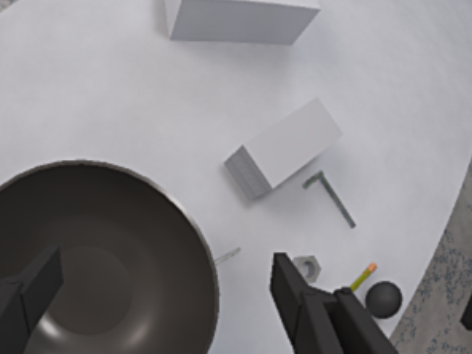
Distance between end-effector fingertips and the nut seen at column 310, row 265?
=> Approx. 206 mm.
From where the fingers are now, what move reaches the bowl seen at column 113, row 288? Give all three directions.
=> Left: 51 mm, then down: 74 mm, then forward: 105 mm.
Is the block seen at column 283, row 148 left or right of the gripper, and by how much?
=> Right: 91 mm.
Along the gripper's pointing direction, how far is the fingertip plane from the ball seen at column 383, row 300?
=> Approx. 112 mm.
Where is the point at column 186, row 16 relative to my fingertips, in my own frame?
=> Right: 9 mm, then up: 156 mm, then forward: 196 mm.
